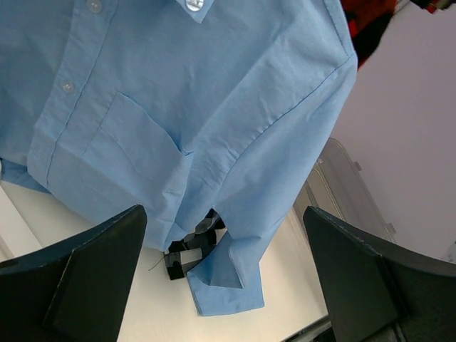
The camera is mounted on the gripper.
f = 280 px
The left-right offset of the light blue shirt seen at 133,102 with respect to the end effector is 9.0 cm to the left.
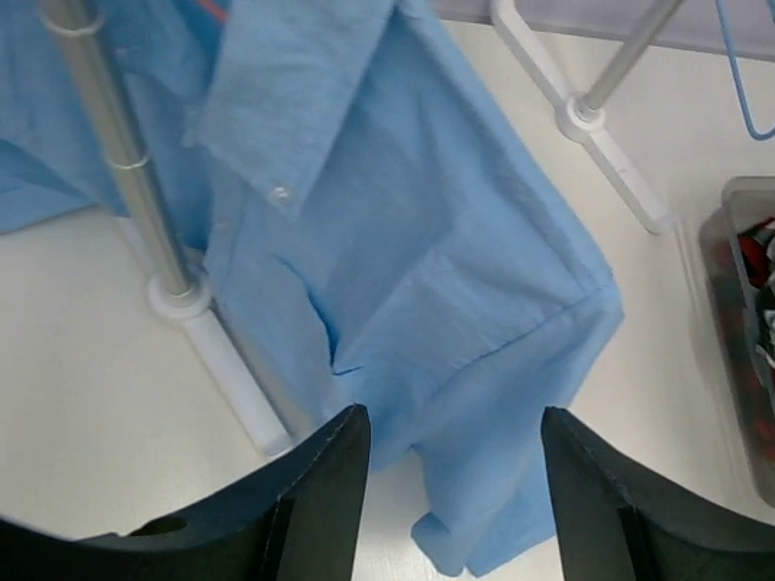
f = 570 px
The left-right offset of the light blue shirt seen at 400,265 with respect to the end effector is 3.0 cm to the left.
